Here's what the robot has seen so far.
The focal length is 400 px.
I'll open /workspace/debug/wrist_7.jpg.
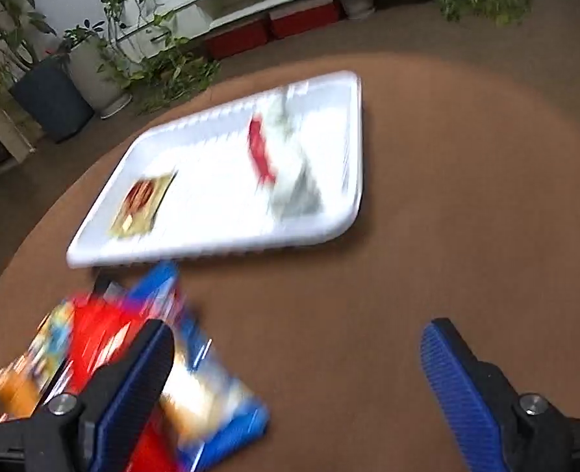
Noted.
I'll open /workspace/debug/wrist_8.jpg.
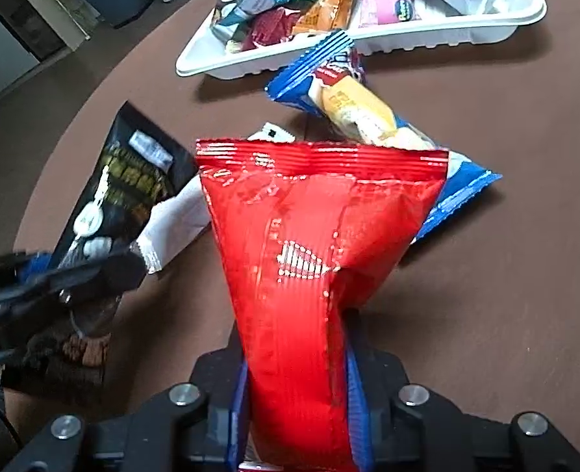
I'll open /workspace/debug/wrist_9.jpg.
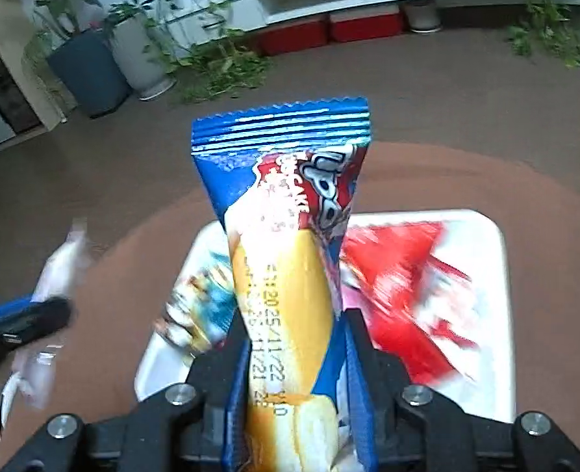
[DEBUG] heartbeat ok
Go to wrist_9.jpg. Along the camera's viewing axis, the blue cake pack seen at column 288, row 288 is 10 cm out.
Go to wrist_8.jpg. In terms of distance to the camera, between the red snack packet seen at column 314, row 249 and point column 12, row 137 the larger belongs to point column 12, row 137.
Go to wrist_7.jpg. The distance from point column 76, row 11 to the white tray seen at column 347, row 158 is 251 cm.
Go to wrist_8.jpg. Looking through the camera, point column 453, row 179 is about 17 cm away.
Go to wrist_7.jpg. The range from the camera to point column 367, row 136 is 34 cm.
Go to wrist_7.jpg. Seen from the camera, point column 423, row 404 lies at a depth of 18 cm.
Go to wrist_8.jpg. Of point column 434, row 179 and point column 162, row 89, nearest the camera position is point column 434, row 179.
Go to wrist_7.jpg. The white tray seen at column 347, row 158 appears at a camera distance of 28 cm.
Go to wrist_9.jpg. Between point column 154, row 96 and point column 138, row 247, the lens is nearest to point column 138, row 247.
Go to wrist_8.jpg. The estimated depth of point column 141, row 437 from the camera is 6 cm.
